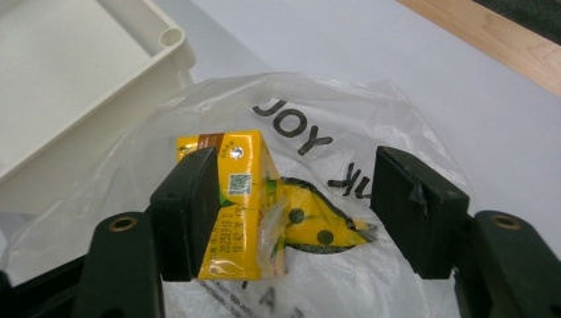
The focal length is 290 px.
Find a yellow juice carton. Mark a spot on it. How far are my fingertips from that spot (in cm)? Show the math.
Where the fingertips would meet: at (302, 175), depth ≈ 11.2 cm
Yellow juice carton: at (244, 255), depth ≈ 11.4 cm
Forward = object depth - fingertip depth = 11.4 - 11.2 = 0.2 cm
Right of the fingertips ≈ -2.3 cm
Down from the fingertips ≈ 3.1 cm
Total distance = sqrt(forward^2 + right^2 + down^2) = sqrt(0.2^2 + (-2.3)^2 + 3.1^2) = 3.9 cm
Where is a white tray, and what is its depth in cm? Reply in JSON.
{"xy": [98, 57], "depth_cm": 30.1}
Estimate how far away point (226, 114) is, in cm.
18.4
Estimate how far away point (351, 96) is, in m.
0.190
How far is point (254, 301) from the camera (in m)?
0.204
